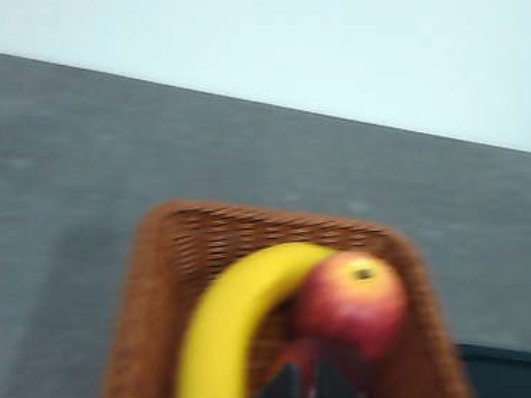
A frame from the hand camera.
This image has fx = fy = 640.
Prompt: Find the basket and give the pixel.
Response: (134, 353)

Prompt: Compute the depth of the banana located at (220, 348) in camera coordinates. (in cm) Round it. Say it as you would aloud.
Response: Thirty-five centimetres

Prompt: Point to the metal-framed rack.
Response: Not in frame

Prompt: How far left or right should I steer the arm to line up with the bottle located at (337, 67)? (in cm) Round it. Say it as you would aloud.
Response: No bottle visible

